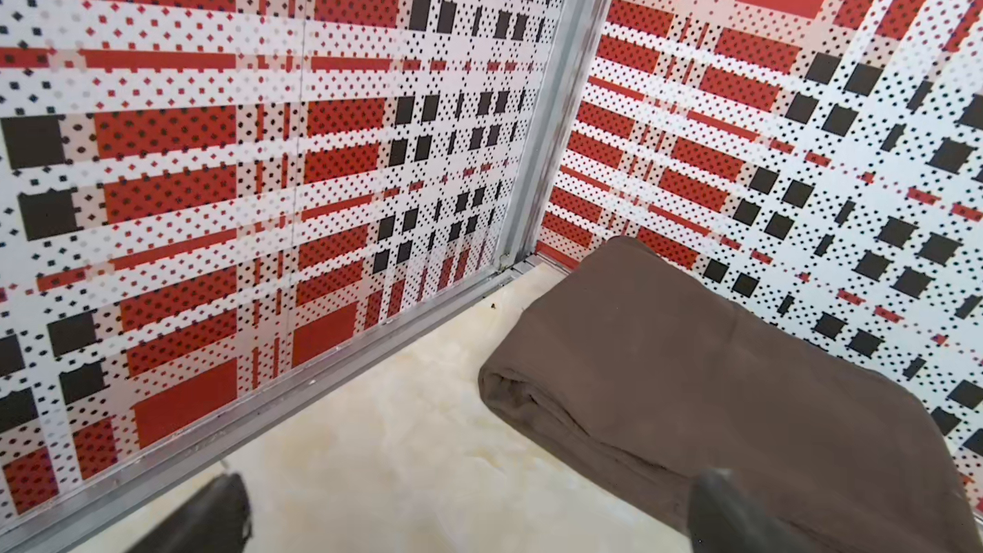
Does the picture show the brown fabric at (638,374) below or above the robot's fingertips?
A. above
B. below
A.
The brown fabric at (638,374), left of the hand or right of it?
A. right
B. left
A.
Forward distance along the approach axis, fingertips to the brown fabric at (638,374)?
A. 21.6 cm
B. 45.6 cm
A.
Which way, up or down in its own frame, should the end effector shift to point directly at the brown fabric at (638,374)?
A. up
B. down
B.
